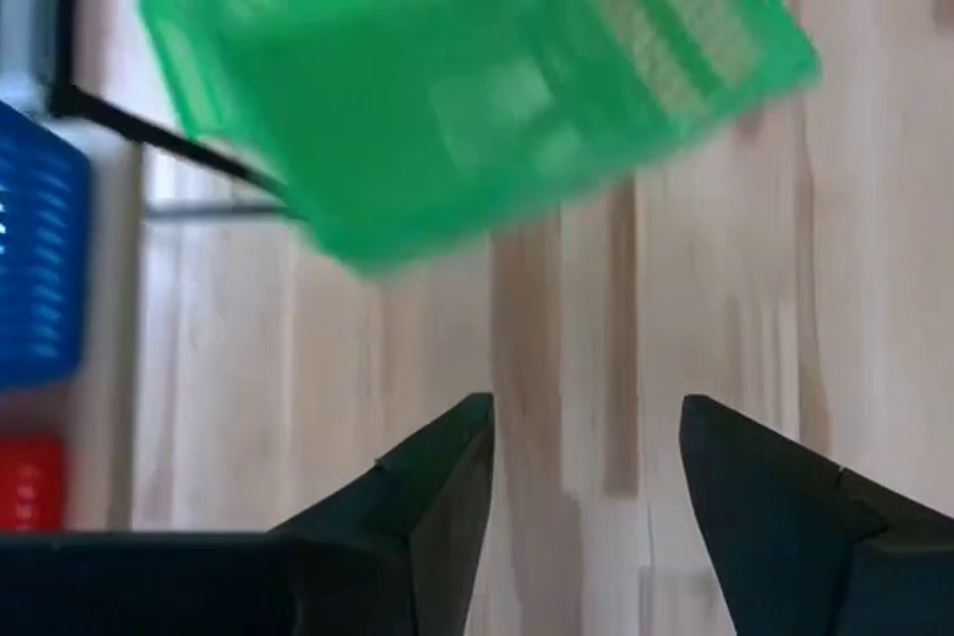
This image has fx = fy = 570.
- Please report the distance between the fingertips and the blue basket at pixel 34,170.
- 0.227 m
- sideways offset the red basket at pixel 22,492 vs gripper
- Left 0.212 m
- Along the tool's pointing axis, how far past the tip is the red basket at pixel 22,492?
- 0.085 m
